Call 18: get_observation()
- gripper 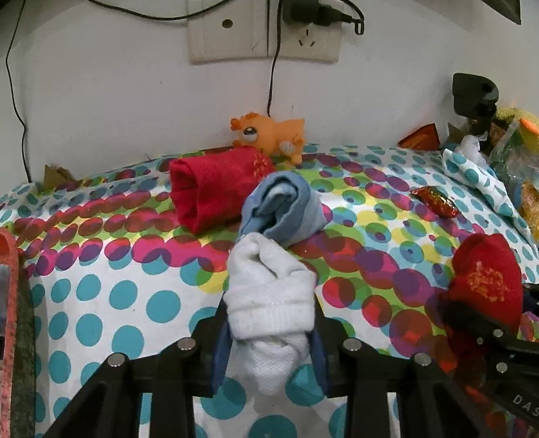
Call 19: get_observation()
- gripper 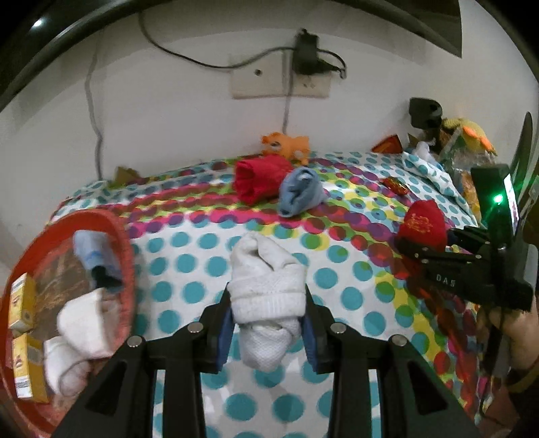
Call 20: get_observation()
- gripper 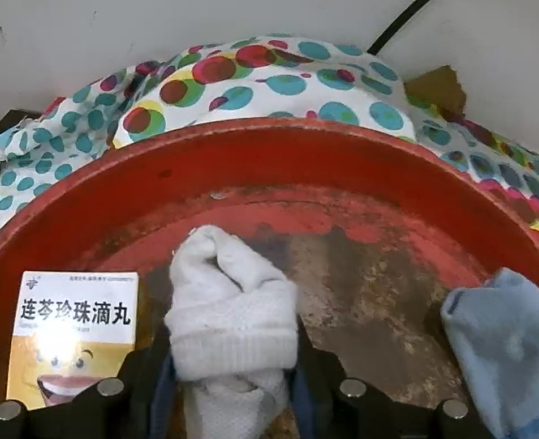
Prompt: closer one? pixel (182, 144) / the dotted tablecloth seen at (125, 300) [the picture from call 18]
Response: Comparing how far pixel (182, 144) and the dotted tablecloth seen at (125, 300) are from the camera, the nearer is the dotted tablecloth seen at (125, 300).

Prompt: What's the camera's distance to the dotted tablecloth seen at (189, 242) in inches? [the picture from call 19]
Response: The camera depth at the dotted tablecloth seen at (189, 242) is 8.8 in.

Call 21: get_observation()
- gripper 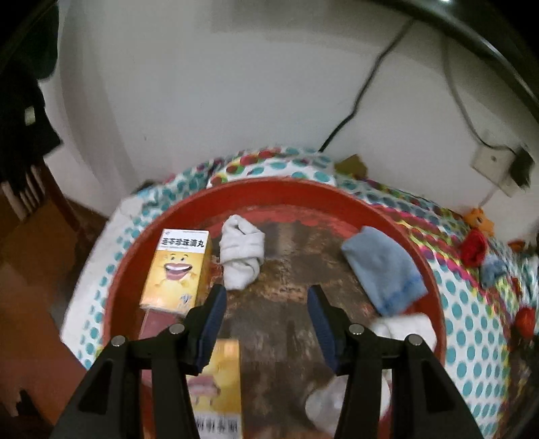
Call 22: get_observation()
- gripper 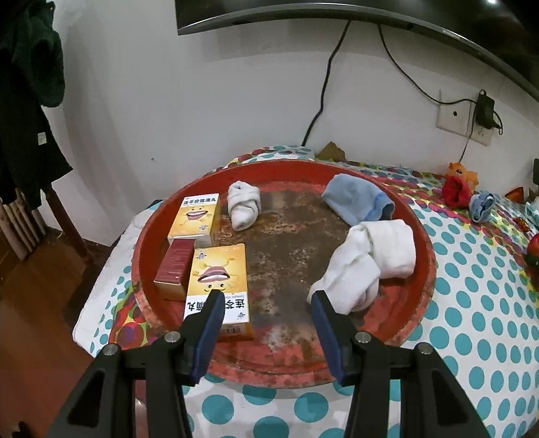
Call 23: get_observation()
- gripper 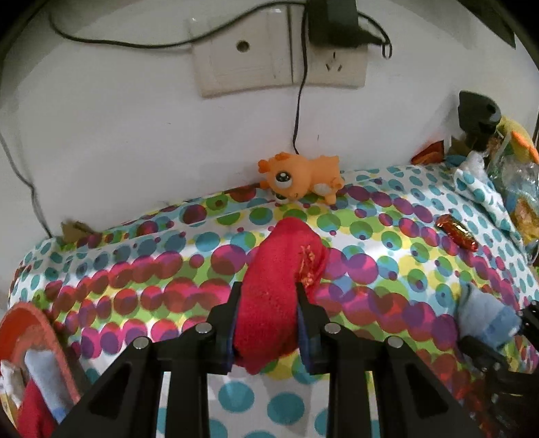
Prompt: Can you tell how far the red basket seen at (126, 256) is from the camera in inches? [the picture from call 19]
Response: From where the picture was taken, the red basket seen at (126, 256) is about 6.4 in away.

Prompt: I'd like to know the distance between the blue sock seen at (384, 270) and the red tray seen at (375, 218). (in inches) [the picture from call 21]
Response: From the blue sock seen at (384, 270) to the red tray seen at (375, 218) it is 2.9 in.

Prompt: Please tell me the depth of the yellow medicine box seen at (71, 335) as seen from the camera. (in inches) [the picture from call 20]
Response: The yellow medicine box seen at (71, 335) is at a depth of 4.0 in.

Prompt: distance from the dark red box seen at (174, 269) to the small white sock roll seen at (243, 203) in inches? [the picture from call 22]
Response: As the crow flies, the dark red box seen at (174, 269) to the small white sock roll seen at (243, 203) is 4.6 in.

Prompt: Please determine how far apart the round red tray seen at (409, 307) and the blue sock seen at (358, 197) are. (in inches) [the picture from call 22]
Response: Measured point to point, the round red tray seen at (409, 307) and the blue sock seen at (358, 197) are 5.8 in apart.

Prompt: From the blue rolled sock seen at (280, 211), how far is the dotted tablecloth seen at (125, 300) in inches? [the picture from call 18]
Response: The Euclidean distance from the blue rolled sock seen at (280, 211) to the dotted tablecloth seen at (125, 300) measures 4.7 in.

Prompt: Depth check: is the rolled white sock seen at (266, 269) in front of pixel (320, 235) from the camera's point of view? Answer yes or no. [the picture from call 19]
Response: Yes

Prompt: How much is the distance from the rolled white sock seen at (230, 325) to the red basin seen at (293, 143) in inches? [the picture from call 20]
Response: The rolled white sock seen at (230, 325) and the red basin seen at (293, 143) are 4.0 in apart.

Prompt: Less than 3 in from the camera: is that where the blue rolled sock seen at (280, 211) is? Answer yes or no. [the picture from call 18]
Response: No

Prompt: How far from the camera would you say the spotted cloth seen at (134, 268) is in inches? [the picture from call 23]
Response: Along the camera's viewing axis, the spotted cloth seen at (134, 268) is 6.8 in out.

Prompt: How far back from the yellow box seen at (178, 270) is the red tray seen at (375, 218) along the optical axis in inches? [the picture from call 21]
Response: The difference in camera distance, the red tray seen at (375, 218) minus the yellow box seen at (178, 270), is 2.2 in.

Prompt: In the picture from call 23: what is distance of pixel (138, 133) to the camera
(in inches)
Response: The photo places pixel (138, 133) at a depth of 6.3 in.

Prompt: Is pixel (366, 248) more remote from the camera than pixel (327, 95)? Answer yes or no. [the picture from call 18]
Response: No

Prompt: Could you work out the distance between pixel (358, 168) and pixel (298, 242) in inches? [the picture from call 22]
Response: Between pixel (358, 168) and pixel (298, 242), the distance is 9.8 in.

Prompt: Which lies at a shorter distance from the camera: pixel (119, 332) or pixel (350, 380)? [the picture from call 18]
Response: Between pixel (119, 332) and pixel (350, 380), the one that comes first in depth is pixel (350, 380).

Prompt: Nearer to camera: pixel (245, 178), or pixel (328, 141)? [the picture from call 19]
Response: Between pixel (245, 178) and pixel (328, 141), the one more in the foreground is pixel (245, 178).

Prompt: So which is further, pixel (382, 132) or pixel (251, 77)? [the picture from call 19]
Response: Of pixel (382, 132) and pixel (251, 77), the one sitting further away is pixel (382, 132).

